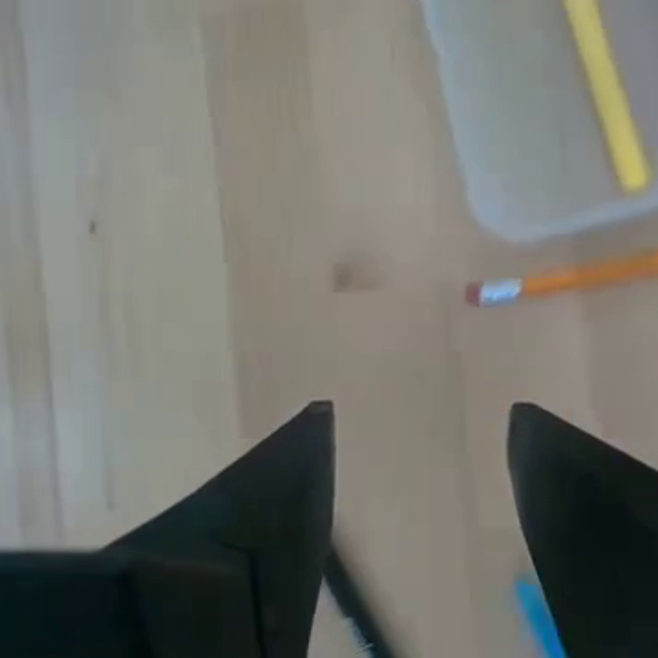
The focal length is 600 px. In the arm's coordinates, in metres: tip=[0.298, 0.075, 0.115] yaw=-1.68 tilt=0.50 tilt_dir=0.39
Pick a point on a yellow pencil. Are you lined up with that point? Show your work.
Yellow pencil: pixel (613, 108)
Spot straight below the gripper: (477, 399)
Gap right in the image ≈ 0.052 m
Gap up in the image ≈ 0.107 m
Image right, in the arm's axes = (cos(yaw), sin(yaw)) = (cos(-1.68), sin(-1.68)) = (-0.109, -0.994)
Image up, in the arm's axes = (-sin(yaw), cos(yaw)) = (0.994, -0.109)
Move = gap right × image right + gap up × image up = 0.052 × (-0.109, -0.994) + 0.107 × (0.994, -0.109) = (0.101, -0.063) m
New position = tip + move = (0.298, 0.075) + (0.101, -0.063) = (0.399, 0.012) m
Length of the move = √(0.101² + (-0.063)²) = 0.119 m
Lined up (within 0.02 m)? 0.119 ≥ 0.02, so no
